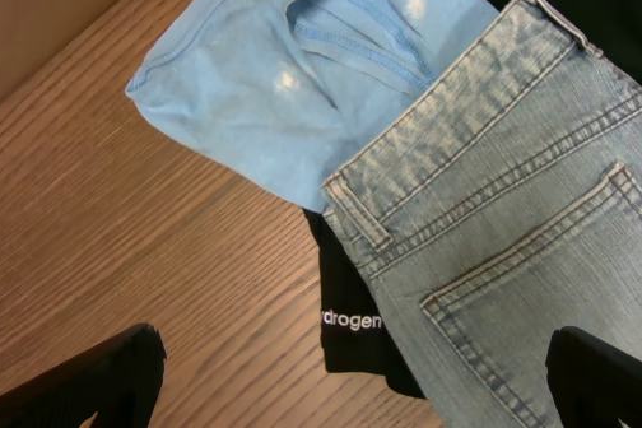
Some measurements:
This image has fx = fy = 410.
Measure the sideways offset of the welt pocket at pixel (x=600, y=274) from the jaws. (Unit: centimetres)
right 13.1 centimetres
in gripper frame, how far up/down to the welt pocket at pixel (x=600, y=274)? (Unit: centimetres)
down 5.7 centimetres
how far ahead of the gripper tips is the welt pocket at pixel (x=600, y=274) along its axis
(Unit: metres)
about 0.111 metres
